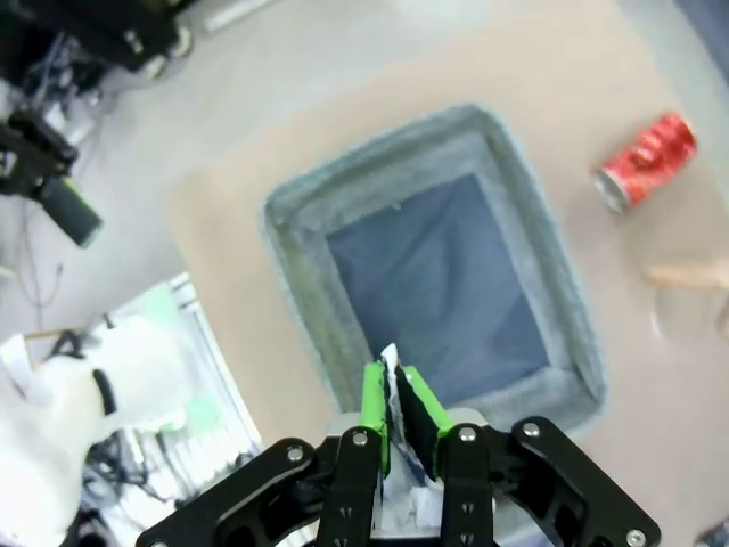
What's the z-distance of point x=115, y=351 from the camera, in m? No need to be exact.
The depth of point x=115, y=351 is 0.47 m.
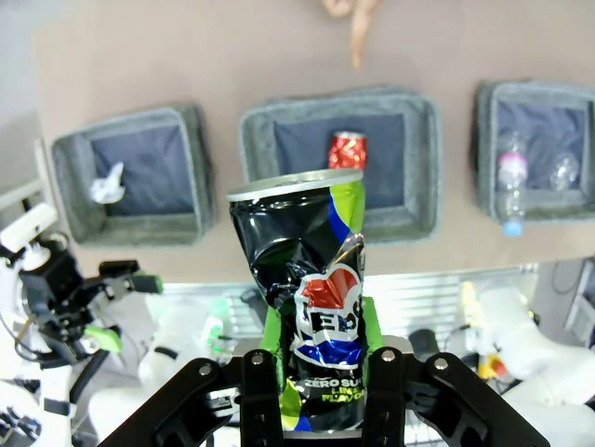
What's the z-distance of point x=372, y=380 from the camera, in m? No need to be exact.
The depth of point x=372, y=380 is 0.09 m.
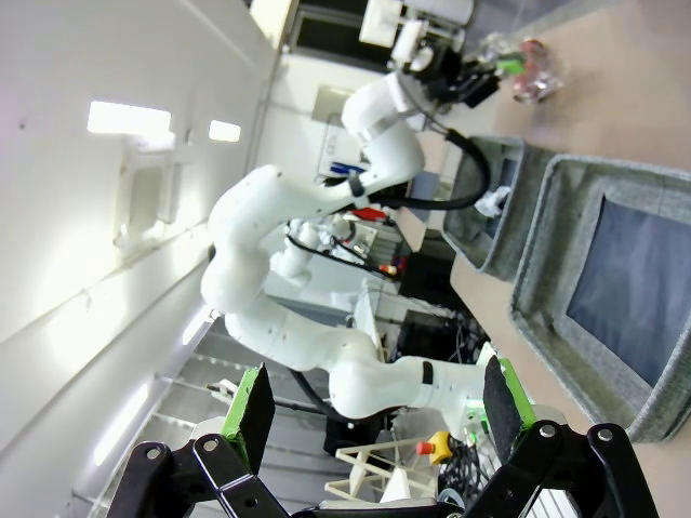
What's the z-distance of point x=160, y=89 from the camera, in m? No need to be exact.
The depth of point x=160, y=89 is 2.51 m.
